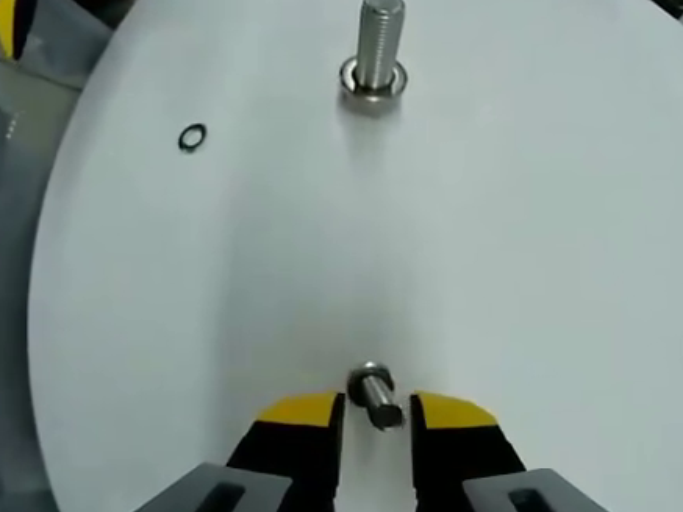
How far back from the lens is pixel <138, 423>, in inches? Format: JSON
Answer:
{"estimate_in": 5.2}
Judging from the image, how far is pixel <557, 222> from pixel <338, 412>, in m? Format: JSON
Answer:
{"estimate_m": 0.150}
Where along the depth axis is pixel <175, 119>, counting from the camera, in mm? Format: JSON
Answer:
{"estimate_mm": 170}
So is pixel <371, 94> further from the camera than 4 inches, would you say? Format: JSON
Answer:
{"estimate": true}
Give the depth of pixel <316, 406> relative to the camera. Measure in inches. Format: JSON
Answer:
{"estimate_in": 3.7}
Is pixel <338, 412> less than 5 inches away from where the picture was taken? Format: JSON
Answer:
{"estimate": true}
